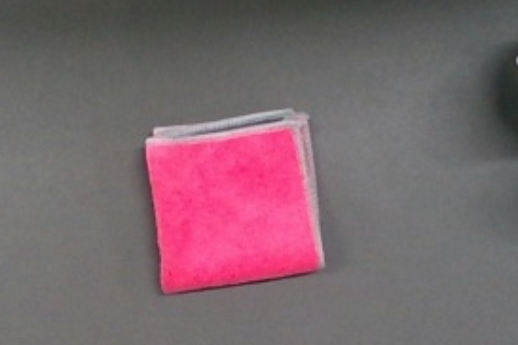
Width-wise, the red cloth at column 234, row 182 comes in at 116 mm.
